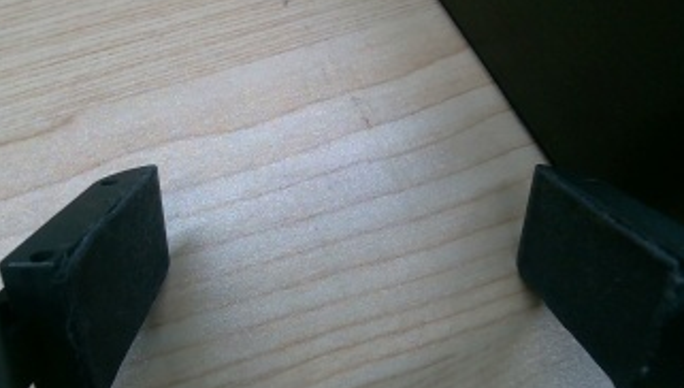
distance from camera to the counter located at <182, 79>?
Answer:
Approximately 12.0 cm
the depth at the point at <111, 199>?
Answer:
Approximately 7.2 cm
Next, the distance between the point at <105, 331> and the counter located at <182, 79>.
Answer:
Approximately 7.4 cm
Please estimate how far the point at <461, 165> lies from the point at <111, 199>.
Answer:
Approximately 7.8 cm
Going by depth from the camera, is the point at <62, 348> the nearer one relative to the point at <141, 35>? (Y/N)
Answer:
Y
By what amount is the point at <256, 84> deeper than the point at <22, 329>?
Answer:
Approximately 6.3 cm
I want the depth gap: how far behind the point at <105, 331> is the point at <461, 165>?
Answer:
Approximately 4.8 cm
